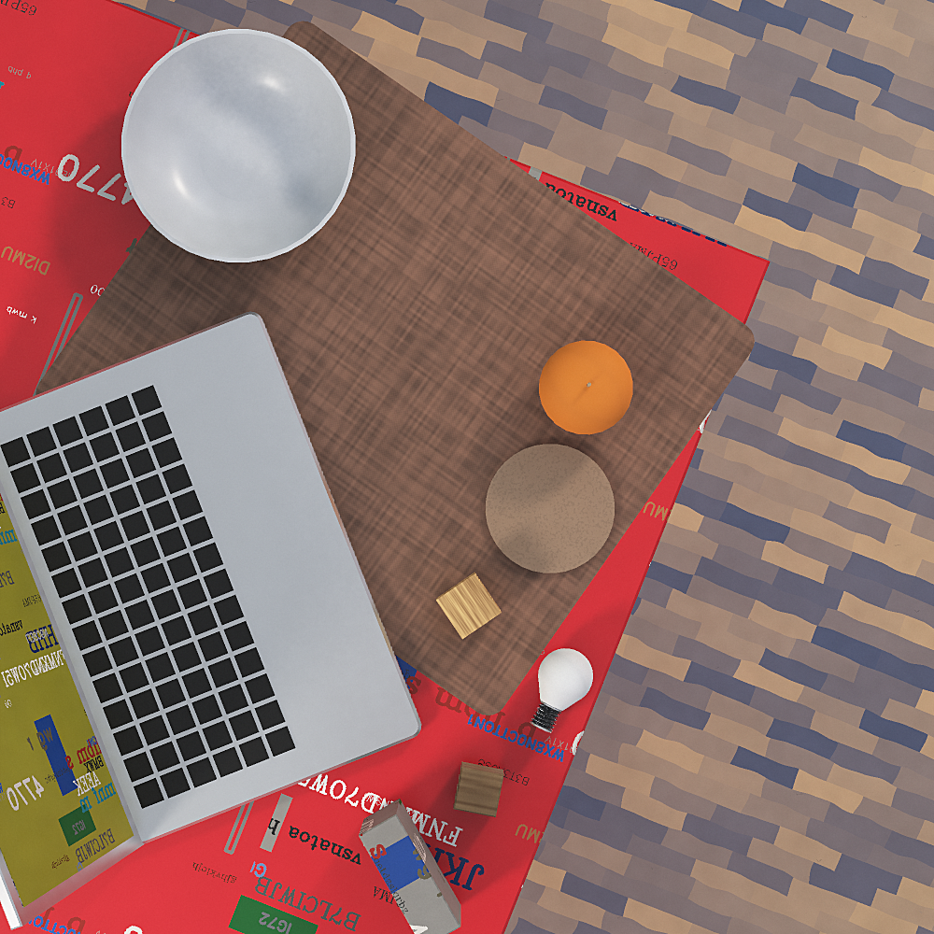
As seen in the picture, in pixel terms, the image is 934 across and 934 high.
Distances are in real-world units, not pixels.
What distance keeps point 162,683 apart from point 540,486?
0.287 meters

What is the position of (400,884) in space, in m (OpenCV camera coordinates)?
(-0.043, 0.269, 1.305)

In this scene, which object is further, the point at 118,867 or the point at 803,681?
the point at 803,681

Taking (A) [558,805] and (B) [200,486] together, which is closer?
(B) [200,486]

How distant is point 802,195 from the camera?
7.362 feet

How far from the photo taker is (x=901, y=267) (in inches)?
88.29

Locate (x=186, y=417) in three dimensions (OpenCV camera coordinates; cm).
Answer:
(-19.0, -3.4, 136.8)

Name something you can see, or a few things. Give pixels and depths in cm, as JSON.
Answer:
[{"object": "bulb", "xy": [560, 685], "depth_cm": 134.2}, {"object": "bowl", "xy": [238, 146], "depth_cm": 137.9}]

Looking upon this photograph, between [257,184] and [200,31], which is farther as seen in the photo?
[200,31]

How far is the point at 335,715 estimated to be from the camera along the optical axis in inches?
53.74

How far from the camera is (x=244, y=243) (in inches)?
53.61

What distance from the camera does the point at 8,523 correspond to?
4.442 ft

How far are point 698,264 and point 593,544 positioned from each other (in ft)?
0.670

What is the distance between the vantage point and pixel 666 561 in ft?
7.341

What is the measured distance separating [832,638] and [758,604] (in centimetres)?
8.9

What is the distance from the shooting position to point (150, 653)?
4.477 feet

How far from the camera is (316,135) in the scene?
1.373 meters

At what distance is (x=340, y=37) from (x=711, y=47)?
0.411 metres
